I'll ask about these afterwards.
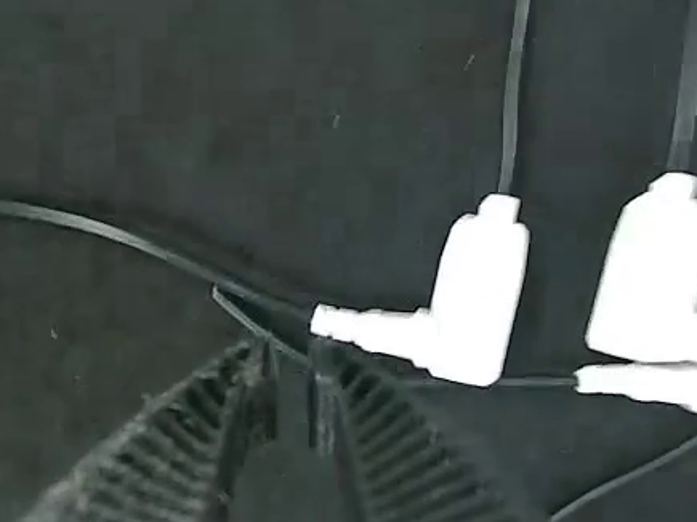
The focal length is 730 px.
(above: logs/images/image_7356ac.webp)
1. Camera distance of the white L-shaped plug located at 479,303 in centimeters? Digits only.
22.6
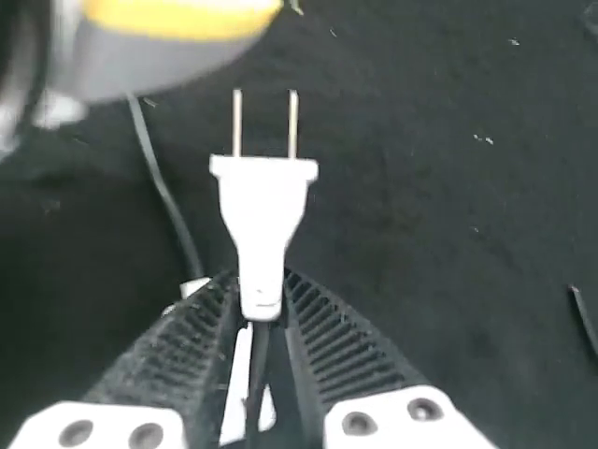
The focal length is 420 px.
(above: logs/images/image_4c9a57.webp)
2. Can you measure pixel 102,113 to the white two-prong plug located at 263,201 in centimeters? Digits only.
10.7
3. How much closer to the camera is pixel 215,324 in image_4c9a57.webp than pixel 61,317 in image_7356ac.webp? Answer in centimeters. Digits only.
14.8
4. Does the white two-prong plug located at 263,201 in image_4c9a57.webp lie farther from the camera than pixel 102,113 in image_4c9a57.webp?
no
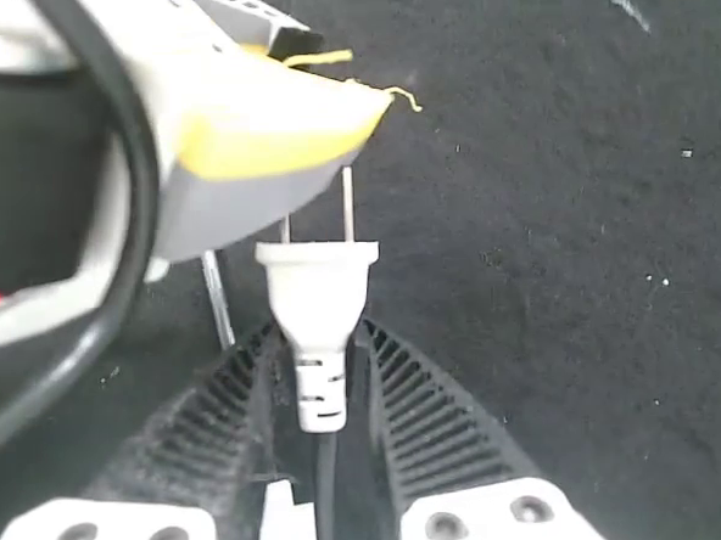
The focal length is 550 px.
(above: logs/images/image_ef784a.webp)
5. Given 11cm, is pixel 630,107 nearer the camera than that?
no
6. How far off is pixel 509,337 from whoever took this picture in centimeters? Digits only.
19.4
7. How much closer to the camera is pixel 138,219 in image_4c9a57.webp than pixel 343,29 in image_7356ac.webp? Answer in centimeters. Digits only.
6.6
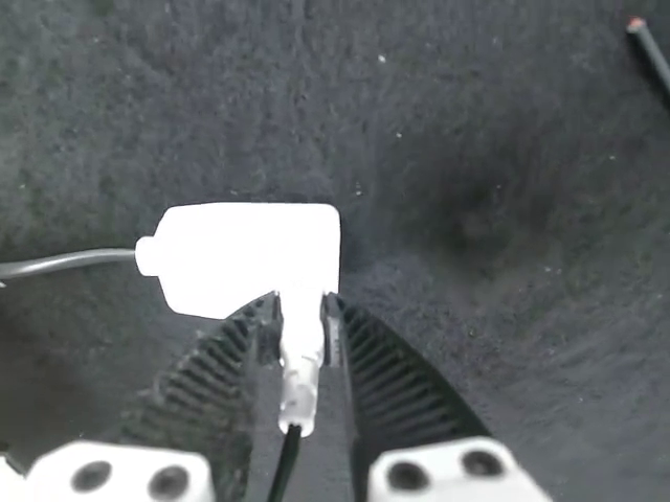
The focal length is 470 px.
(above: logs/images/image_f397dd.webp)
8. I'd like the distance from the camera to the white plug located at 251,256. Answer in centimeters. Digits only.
13.6
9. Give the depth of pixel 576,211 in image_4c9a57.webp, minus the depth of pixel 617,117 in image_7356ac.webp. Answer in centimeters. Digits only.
-3.4
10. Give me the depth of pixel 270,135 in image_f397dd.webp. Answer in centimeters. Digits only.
12.2
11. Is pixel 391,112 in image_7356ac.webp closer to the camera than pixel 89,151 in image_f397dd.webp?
no
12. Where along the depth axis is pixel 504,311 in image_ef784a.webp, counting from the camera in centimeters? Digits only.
19.7
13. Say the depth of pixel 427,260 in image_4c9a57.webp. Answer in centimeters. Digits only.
18.9
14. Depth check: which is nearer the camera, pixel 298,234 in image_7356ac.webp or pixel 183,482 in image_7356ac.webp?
pixel 183,482 in image_7356ac.webp
